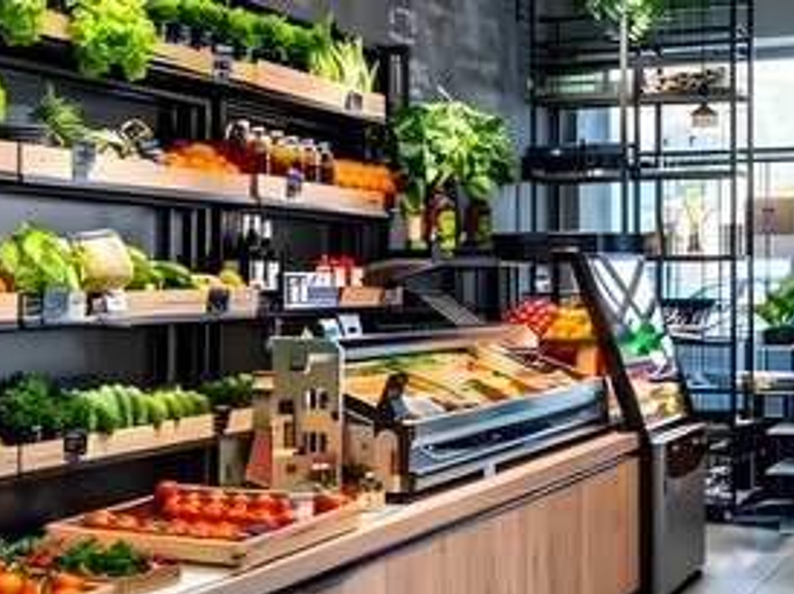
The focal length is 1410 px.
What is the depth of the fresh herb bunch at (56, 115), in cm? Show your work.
Endpoints: (39, 99), (86, 137)
Real size ~ 18.5 cm
Size in pixels = sqrt((86 - 39)**2 + (137 - 99)**2) = 60 px
Depth = focal length * real size / size in pixels = 1410 * 18.5 / 60 = 434.8 cm
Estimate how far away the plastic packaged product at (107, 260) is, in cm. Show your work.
Endpoints: (102, 228), (102, 292)
Real size ~ 19.2 cm
Size in pixels = 292 - 228 = 64 px
Depth = focal length * real size / size in pixels = 1410 * 19.2 / 64 = 423.0 cm
